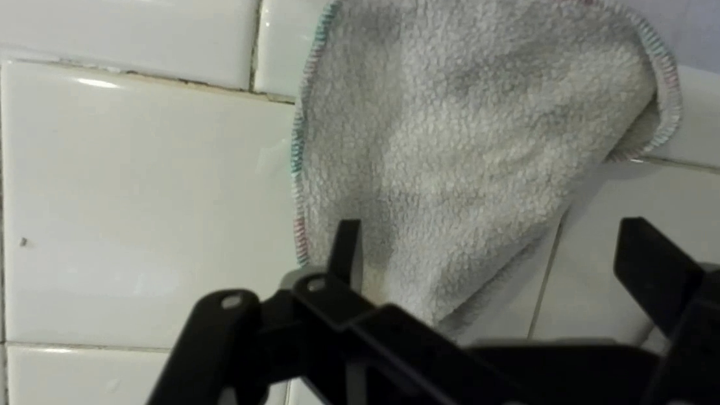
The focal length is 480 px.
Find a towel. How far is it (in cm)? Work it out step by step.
Pixel: (477, 115)
Edges: (306, 65), (576, 188)
Apparent size = √((576 − 306)² + (188 − 65)²) = 297 px
Physical size ≈ 11.2 cm
Distance from the camera = focal length × physical size ÷ apparent size = 480 × 11.2 ÷ 297 = 18.1 cm
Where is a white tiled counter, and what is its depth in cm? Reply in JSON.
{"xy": [141, 213], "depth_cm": 18.2}
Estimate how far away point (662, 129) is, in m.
0.19
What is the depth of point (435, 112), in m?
0.18
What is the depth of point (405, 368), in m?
0.08
